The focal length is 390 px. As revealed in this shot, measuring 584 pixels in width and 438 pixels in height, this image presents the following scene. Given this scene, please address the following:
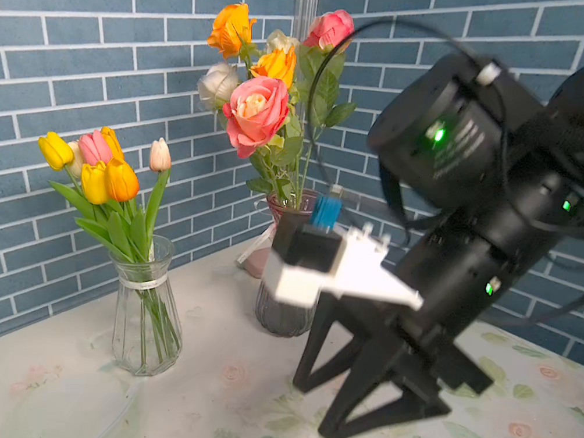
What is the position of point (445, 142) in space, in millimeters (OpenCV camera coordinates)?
(81, -39, 256)

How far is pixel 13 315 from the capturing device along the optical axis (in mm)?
577

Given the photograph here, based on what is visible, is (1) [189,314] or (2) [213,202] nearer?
(1) [189,314]

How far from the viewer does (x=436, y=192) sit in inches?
10.84

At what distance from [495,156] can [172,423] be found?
0.441m

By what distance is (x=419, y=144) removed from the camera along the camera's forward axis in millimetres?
258

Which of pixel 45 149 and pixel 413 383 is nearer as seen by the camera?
pixel 413 383

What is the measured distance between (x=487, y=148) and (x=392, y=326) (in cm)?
11.0

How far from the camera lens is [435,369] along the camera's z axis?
26.9 cm

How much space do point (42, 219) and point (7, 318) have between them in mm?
177

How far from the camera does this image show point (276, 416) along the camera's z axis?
1.710 feet

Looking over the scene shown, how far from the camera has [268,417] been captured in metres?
0.516

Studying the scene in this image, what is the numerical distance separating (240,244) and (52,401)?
547 mm

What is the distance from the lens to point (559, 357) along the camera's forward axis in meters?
0.747

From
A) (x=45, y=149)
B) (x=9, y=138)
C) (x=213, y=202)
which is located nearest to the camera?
(x=45, y=149)

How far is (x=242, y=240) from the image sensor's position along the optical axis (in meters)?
1.016

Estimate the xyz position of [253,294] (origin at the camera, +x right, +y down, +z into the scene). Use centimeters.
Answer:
(-8.0, 14.0, 76.6)
